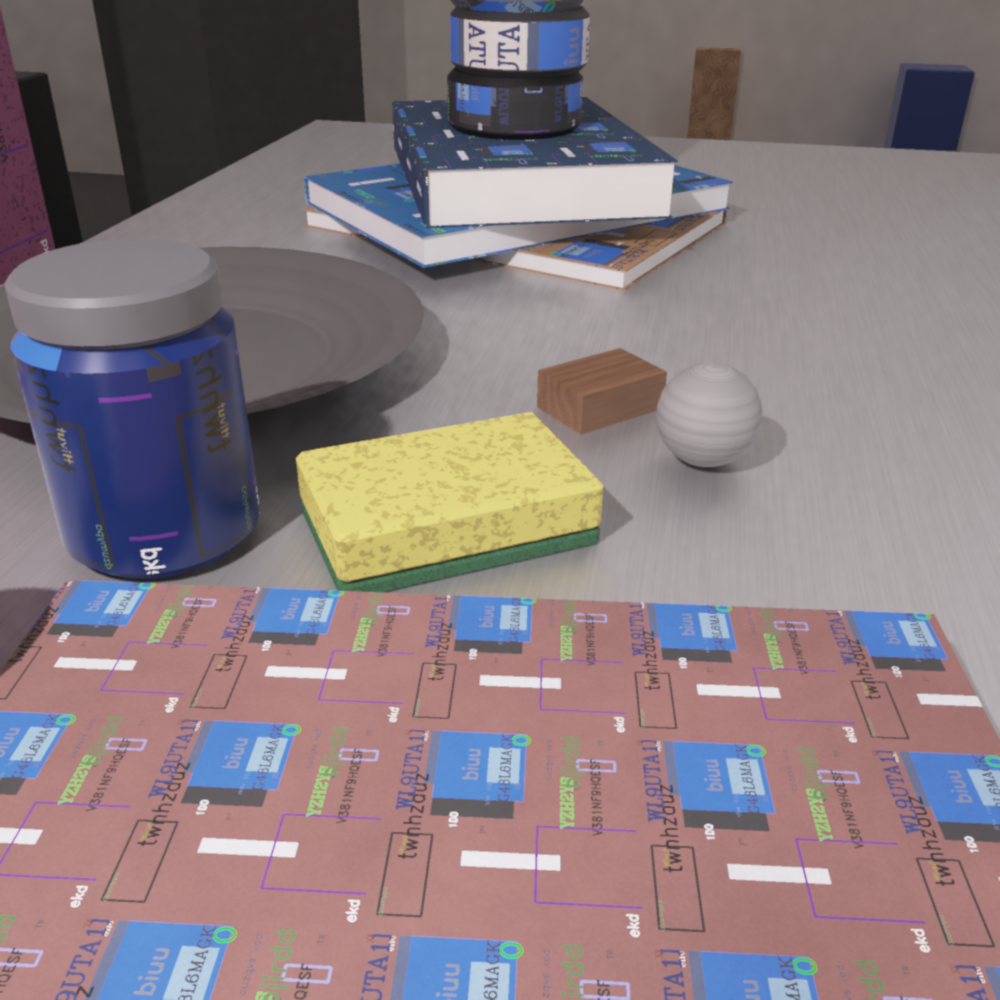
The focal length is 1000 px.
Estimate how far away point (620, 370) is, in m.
0.423
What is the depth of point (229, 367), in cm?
30.5
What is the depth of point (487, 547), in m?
0.322
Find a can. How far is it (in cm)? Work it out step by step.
Position in the image: (514, 105)
Opposite edges: (448, 101), (581, 108)
Size in the image = √((581 - 448)² + (108 - 101)²) = 133 px
Physical size ≈ 8.2 cm
Distance from the camera = focal length · physical size / size in the image = 1000 · 8.2 / 133 = 61.7 cm
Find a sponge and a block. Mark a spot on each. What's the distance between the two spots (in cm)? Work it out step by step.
Sponge: pixel (446, 502), depth ≈ 31.6 cm
Block: pixel (600, 390), depth ≈ 40.6 cm
Difference across the image ≈ 7.4 cm
Depth difference = 40.6 - 31.6 = 9.0 cm
Total distance = √(difference across the image² + depth difference²) = √(7.4² + 9.0²) = 11.7 cm
